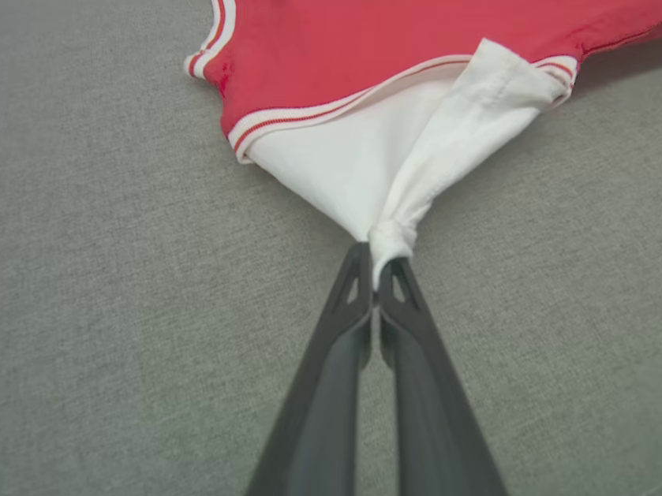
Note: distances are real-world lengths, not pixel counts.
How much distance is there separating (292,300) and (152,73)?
0.157m

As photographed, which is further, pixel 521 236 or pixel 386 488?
pixel 521 236

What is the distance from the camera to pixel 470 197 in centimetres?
17.4

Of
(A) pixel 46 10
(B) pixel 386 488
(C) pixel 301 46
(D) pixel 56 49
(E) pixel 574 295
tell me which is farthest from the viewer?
(A) pixel 46 10

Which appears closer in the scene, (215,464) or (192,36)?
(215,464)

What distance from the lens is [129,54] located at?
0.226 meters

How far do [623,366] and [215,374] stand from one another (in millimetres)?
157

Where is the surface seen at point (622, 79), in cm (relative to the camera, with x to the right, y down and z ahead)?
(17.2, -10.0, 20.6)

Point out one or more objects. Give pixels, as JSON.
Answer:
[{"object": "point", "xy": [389, 242]}]

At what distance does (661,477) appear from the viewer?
132 mm

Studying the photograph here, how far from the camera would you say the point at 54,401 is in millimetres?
143

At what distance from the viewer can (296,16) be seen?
8.74 inches

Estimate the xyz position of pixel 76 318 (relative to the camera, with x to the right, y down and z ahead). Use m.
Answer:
(-0.098, 0.027, 0.155)

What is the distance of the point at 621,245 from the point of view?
0.531ft

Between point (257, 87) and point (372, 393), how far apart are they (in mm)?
153

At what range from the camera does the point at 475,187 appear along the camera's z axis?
17.6 cm

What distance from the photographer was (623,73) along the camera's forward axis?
20.8cm

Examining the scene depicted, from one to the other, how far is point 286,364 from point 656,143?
0.217 meters
